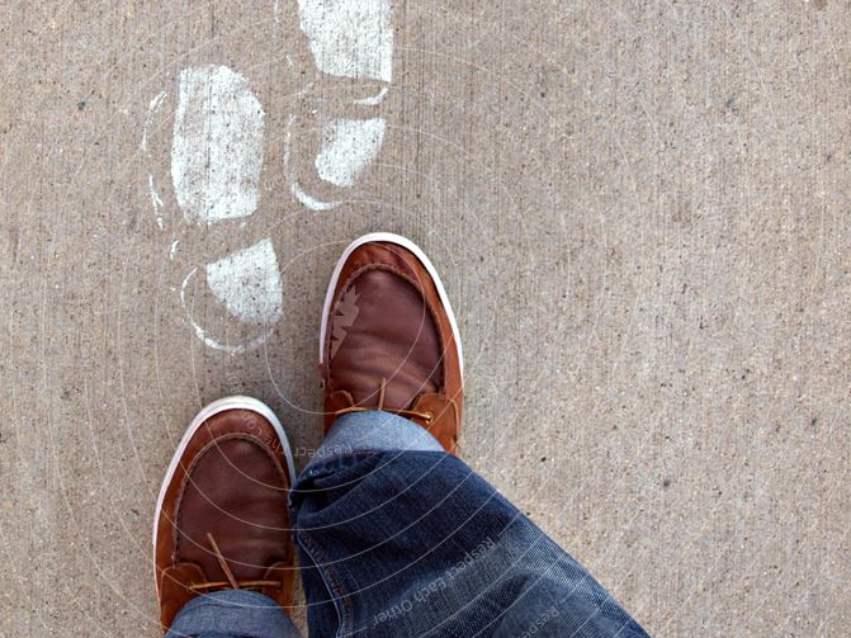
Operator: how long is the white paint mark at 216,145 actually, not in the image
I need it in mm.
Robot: 111
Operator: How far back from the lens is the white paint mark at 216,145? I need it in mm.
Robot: 838
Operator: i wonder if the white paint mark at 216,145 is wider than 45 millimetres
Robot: yes
